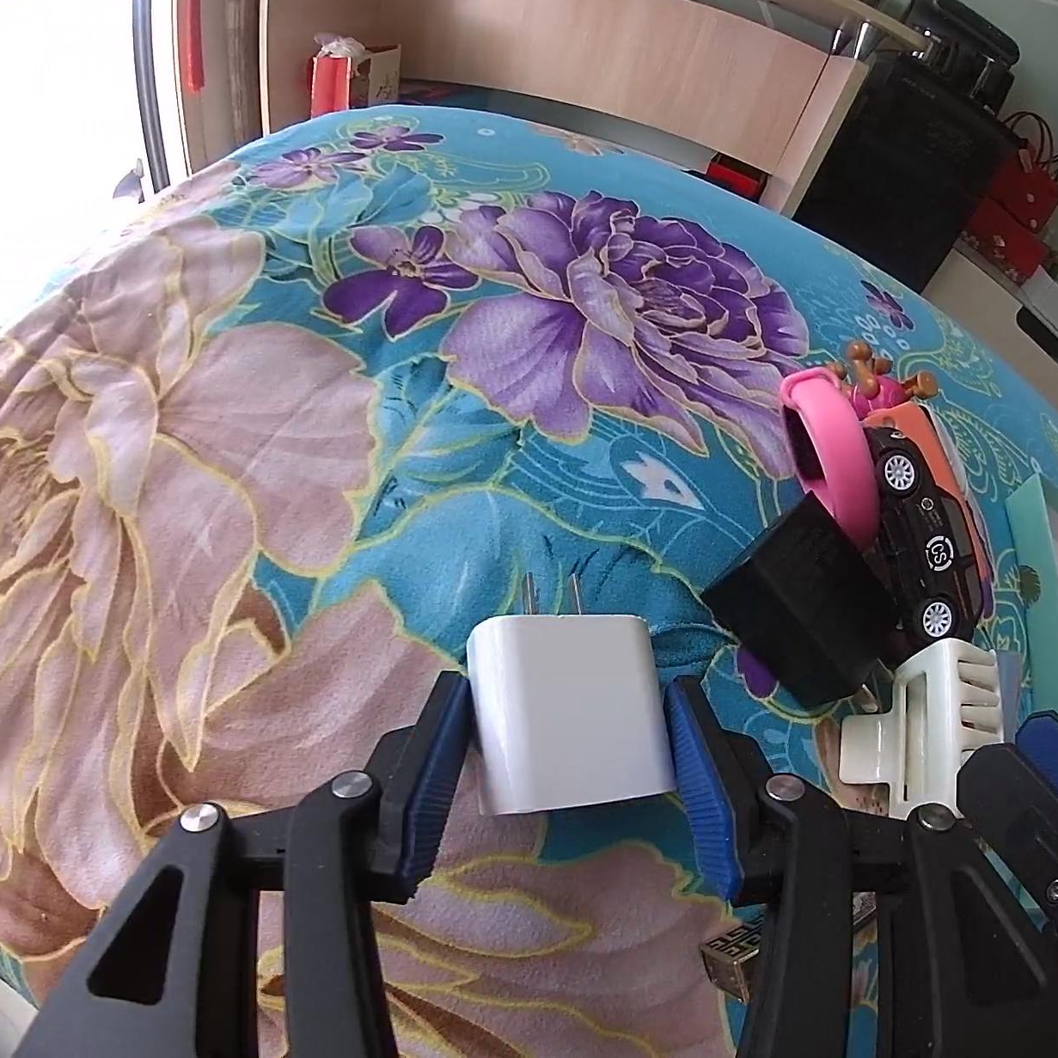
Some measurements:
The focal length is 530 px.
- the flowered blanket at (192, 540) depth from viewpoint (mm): 128
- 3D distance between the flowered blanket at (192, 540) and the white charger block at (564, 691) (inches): 4.6
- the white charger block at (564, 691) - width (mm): 39
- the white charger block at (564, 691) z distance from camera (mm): 105
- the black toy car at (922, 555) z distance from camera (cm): 12.2
